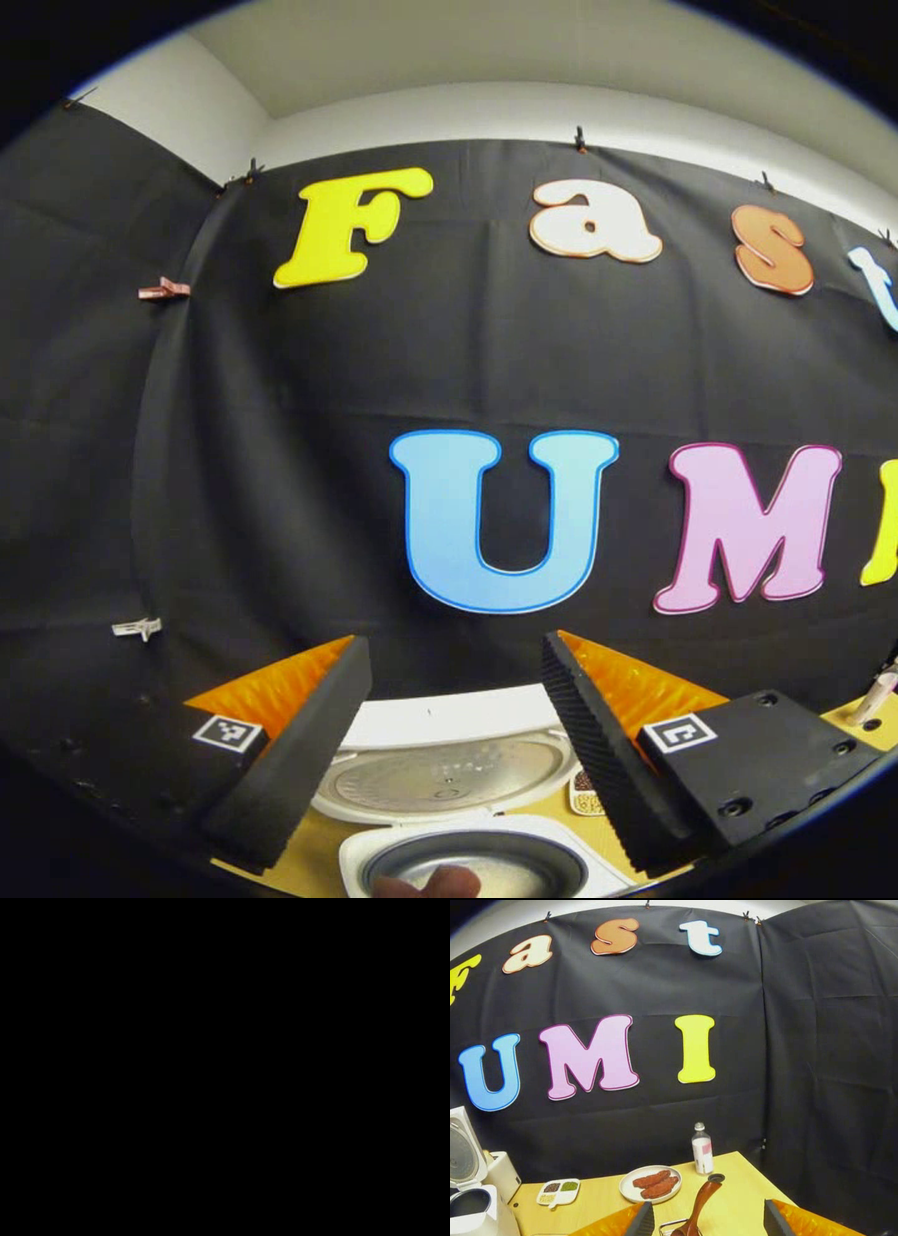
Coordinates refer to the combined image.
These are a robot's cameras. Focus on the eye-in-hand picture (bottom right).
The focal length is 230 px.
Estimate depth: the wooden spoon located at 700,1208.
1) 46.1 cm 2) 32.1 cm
2) 32.1 cm

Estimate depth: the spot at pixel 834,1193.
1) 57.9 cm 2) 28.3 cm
1) 57.9 cm

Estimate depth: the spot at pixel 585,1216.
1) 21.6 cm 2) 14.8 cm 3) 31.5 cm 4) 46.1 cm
4) 46.1 cm

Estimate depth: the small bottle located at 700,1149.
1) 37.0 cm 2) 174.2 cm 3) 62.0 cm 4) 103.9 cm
3) 62.0 cm

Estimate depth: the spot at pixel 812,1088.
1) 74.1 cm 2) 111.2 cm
1) 74.1 cm

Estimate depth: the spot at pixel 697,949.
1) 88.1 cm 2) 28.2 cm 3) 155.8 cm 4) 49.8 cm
1) 88.1 cm

